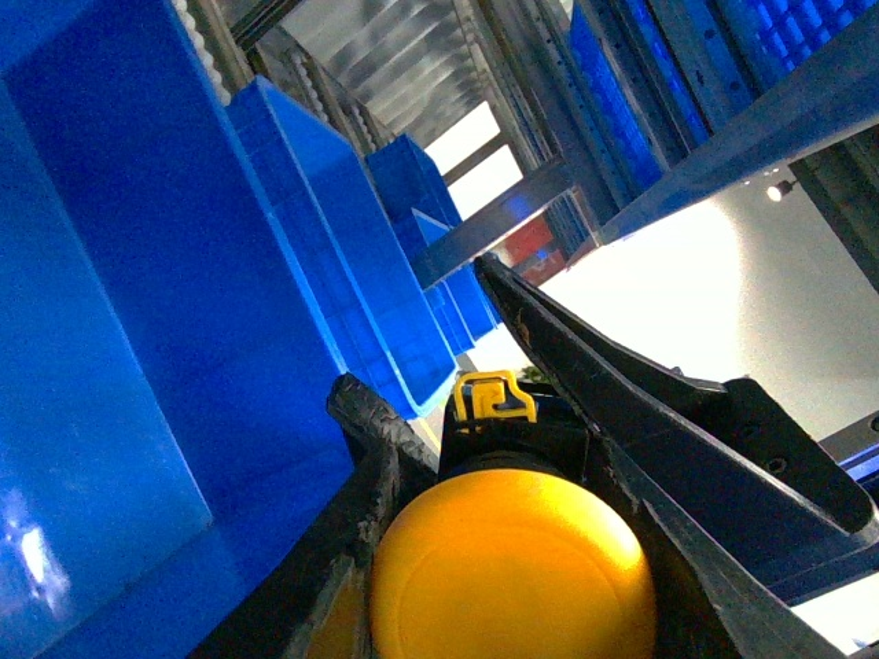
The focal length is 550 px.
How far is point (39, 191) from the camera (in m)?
0.441
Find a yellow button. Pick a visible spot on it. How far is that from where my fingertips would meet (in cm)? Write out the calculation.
Where the fingertips would meet: at (487, 453), depth: about 10.2 cm
Yellow button: at (508, 563), depth: about 6.8 cm
Forward = object depth - fingertip depth = 6.8 - 10.2 = -3.4 cm
Right of the fingertips: about 0.0 cm
Down from the fingertips: about 0.7 cm
Straight-line distance = sqrt(forward^2 + right^2 + down^2) = sqrt((-3.4)^2 + 0.0^2 + 0.7^2) = 3.5 cm
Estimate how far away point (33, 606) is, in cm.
31.2
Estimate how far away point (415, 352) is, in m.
0.895
